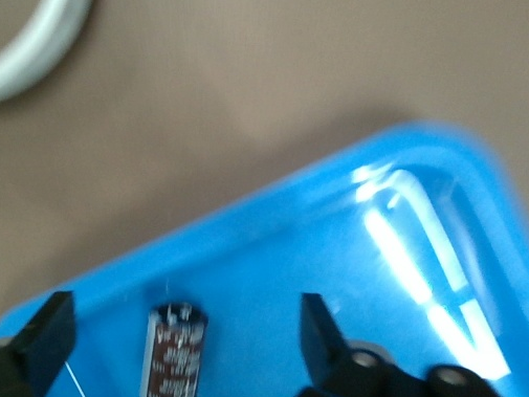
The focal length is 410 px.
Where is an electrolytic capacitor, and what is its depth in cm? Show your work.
Position in the image: (176, 355)
Opposite edges: (145, 353), (201, 361)
Size in the image = sqrt((201 - 145)^2 + (361 - 353)^2) = 57 px
Actual size ≈ 2.9 cm
Depth = focal length * actual size / size in the image = 410 * 2.9 / 57 = 20.9 cm
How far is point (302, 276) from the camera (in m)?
0.208
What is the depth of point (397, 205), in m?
0.199
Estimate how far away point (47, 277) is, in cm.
22.9
